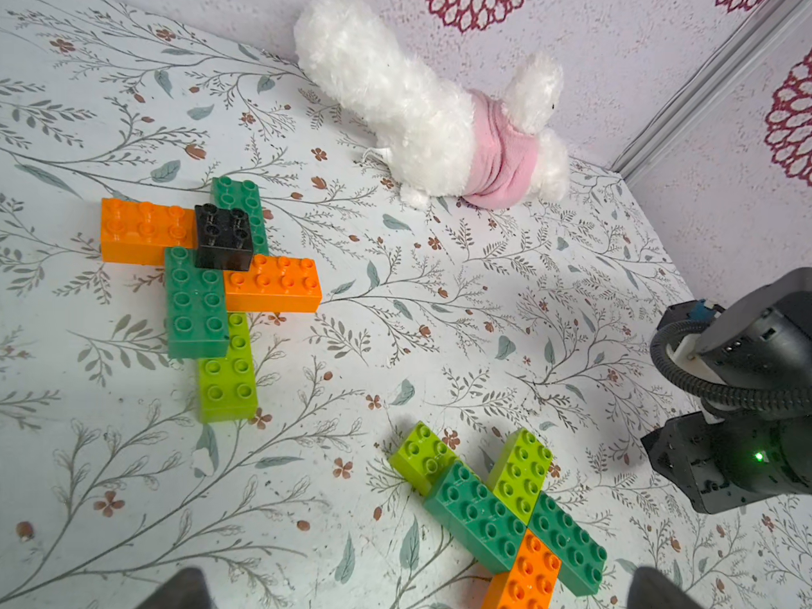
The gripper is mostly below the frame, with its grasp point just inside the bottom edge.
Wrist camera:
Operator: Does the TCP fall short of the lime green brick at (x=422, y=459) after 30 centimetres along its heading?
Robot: nope
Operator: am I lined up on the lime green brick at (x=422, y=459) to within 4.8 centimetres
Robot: nope
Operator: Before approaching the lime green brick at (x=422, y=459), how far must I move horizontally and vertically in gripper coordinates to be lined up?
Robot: left: 0.2 centimetres; down: 11.6 centimetres
